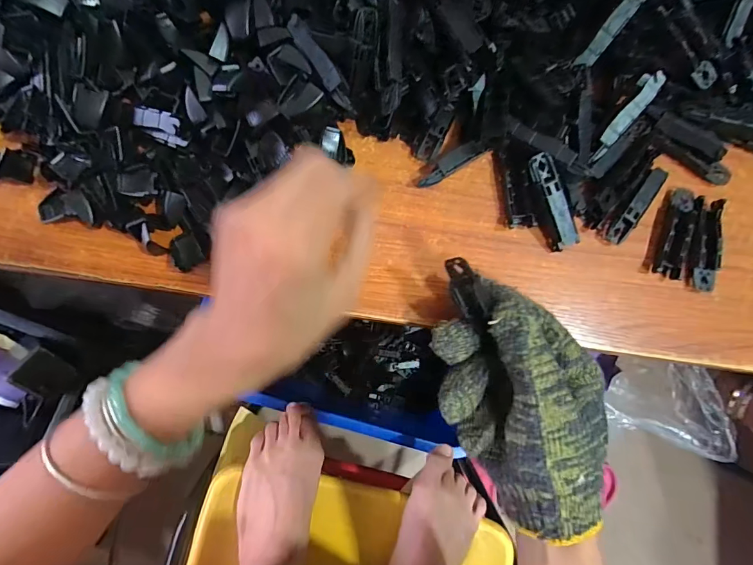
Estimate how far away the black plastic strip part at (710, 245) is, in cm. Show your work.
Edges: (721, 199), (701, 291)
Actual span ≈ 6.6 cm
Span in pixels = √((721 − 701)² + (291 − 199)²) = 94 px
Focal length ≈ 410 px
Distance = focal length × actual span / span in pixels = 410 × 6.6 / 94 = 28.8 cm
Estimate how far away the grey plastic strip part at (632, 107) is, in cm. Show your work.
Edges: (663, 73), (603, 144)
Actual span ≈ 6.1 cm
Span in pixels = √((663 − 603)² + (144 − 73)²) = 93 px
Distance = focal length × actual span / span in pixels = 410 × 6.1 / 93 = 26.9 cm
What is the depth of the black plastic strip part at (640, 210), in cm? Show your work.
Edges: (663, 170), (611, 243)
Actual span ≈ 6.2 cm
Span in pixels = √((663 − 611)² + (243 − 170)²) = 90 px
Distance = focal length × actual span / span in pixels = 410 × 6.2 / 90 = 28.2 cm
